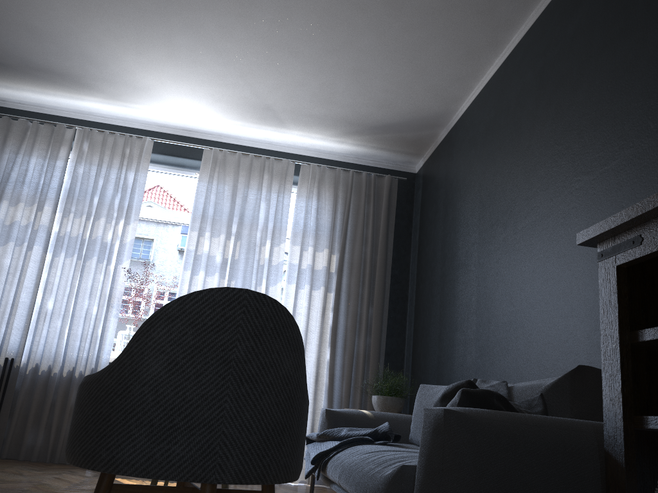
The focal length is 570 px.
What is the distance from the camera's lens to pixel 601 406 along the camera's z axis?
199cm

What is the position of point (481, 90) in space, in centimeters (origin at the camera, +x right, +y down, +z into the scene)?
(112, -121, 418)

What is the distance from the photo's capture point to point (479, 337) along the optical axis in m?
3.62

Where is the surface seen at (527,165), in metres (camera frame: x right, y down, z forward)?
(1.14, -0.52, 3.28)

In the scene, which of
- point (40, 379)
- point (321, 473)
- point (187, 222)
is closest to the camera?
point (321, 473)

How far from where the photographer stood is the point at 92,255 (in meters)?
4.75

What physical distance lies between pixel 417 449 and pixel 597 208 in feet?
4.87

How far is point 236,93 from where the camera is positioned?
183 inches

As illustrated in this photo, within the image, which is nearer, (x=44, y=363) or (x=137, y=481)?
(x=137, y=481)

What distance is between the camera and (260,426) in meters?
1.40

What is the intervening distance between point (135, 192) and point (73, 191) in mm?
510

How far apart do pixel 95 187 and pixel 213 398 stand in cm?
404

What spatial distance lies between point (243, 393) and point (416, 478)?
65 centimetres

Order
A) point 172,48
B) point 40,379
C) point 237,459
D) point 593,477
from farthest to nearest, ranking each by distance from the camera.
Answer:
point 40,379 → point 172,48 → point 593,477 → point 237,459

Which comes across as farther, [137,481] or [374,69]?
[374,69]

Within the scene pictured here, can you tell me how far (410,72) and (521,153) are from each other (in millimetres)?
1198

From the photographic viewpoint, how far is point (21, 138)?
4929mm

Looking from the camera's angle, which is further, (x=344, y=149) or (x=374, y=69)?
(x=344, y=149)

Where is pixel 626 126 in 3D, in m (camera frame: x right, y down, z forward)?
(1.26, -0.55, 2.42)

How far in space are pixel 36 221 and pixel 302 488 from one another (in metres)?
3.06

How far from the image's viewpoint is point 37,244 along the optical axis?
15.6 ft

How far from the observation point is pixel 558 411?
6.70 ft

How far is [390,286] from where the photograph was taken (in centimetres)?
531
